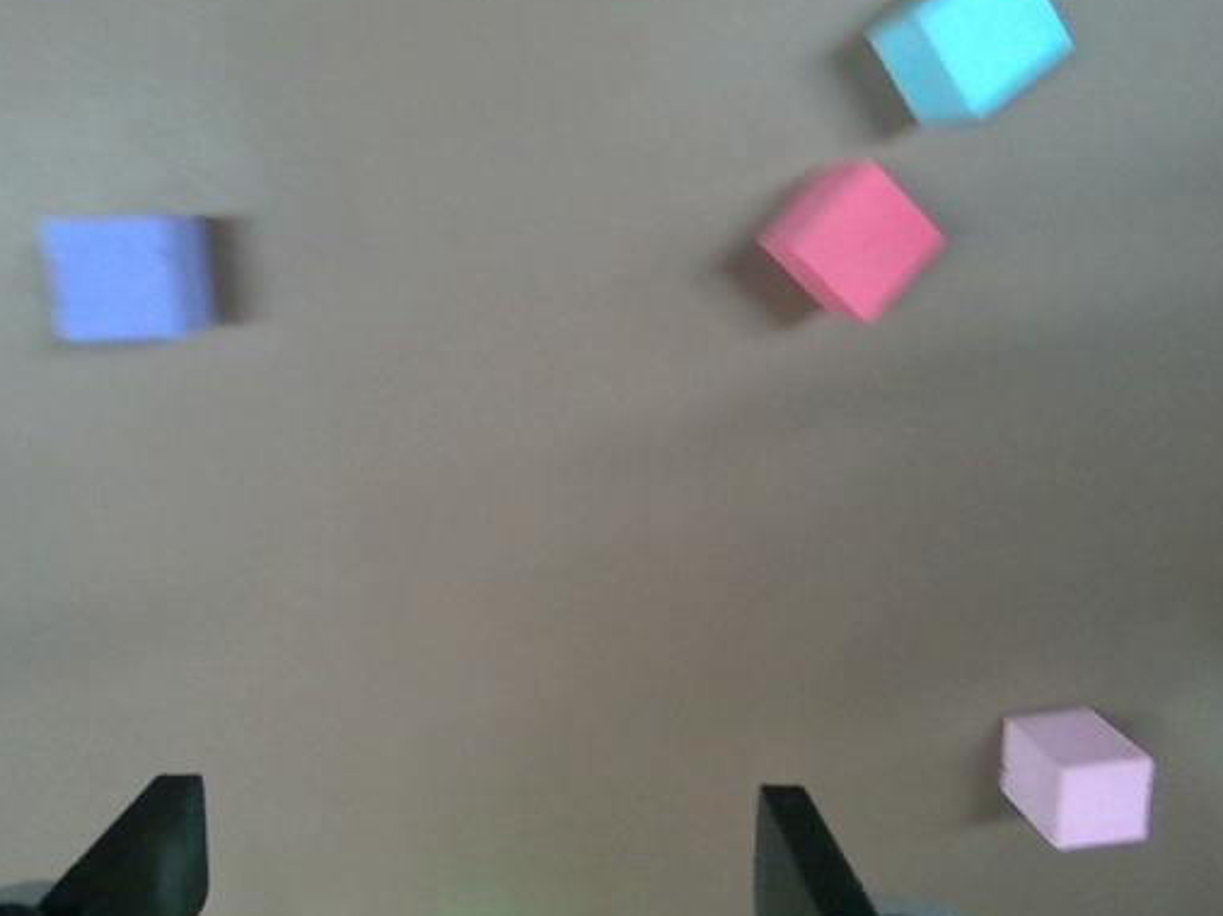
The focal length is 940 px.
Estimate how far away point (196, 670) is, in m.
0.590
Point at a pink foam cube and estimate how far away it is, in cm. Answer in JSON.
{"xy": [854, 238], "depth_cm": 48.8}
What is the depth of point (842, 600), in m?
0.612
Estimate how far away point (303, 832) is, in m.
0.628
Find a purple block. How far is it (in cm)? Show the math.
Position in the image: (129, 274)
Edge pixels: (50, 281), (207, 276)
Span in pixels = √((207 − 50)² + (281 − 276)²) = 157 px
Physical span ≈ 7.8 cm
Depth = focal length × physical span / span in pixels = 940 × 7.8 / 157 = 46.7 cm
